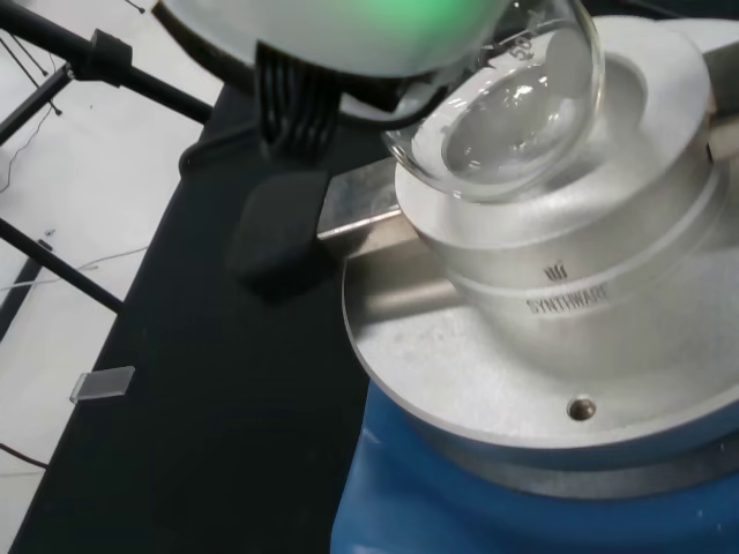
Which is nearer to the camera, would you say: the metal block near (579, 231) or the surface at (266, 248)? The metal block near (579, 231).
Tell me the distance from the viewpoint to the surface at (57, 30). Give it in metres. ~0.527 metres.
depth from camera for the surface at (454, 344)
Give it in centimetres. ~17.8 centimetres.
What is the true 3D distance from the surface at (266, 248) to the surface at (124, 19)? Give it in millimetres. ~3765 millimetres.
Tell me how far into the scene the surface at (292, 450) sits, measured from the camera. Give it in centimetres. ~31.2 centimetres.
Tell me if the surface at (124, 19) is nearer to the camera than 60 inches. Nope.
